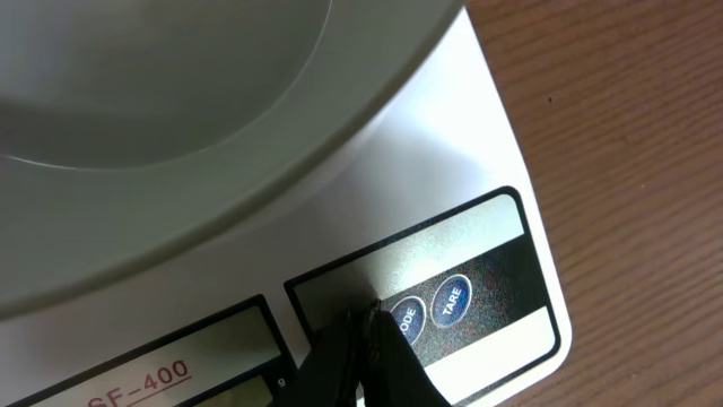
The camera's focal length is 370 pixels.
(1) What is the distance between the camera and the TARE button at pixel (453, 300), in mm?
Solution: 102 mm
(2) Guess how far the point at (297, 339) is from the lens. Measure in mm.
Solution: 93 mm
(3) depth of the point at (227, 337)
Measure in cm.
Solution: 9 cm
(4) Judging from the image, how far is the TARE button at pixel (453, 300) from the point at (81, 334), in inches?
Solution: 4 in
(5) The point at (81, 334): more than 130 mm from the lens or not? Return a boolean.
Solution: False
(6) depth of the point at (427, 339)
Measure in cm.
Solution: 10 cm
